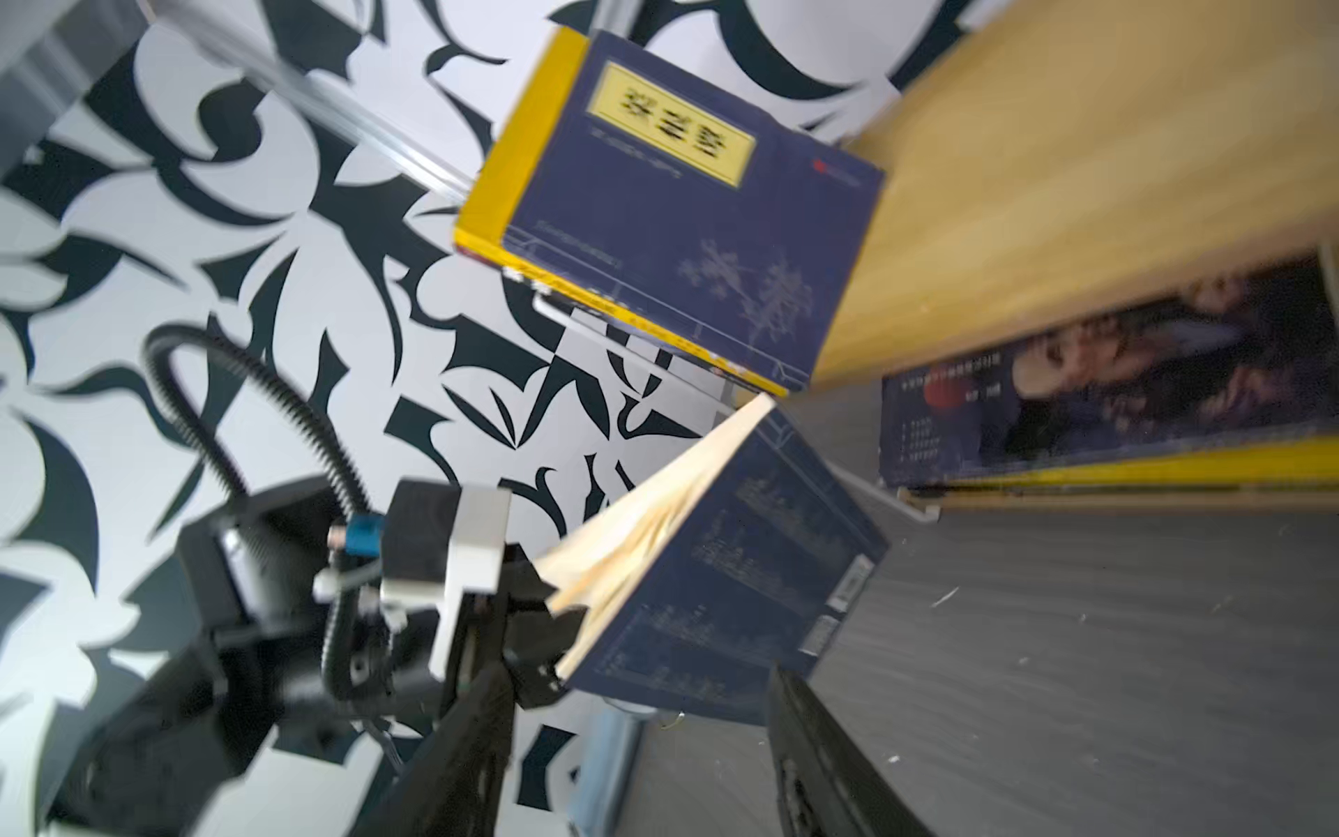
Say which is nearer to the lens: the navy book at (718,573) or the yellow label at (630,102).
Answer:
The navy book.
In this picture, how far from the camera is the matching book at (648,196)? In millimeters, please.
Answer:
255 millimeters.
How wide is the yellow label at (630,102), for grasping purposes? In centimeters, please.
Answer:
3.0 centimeters.
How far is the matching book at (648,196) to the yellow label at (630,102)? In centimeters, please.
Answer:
5.1 centimeters.
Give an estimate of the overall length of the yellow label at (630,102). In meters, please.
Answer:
0.092 meters.
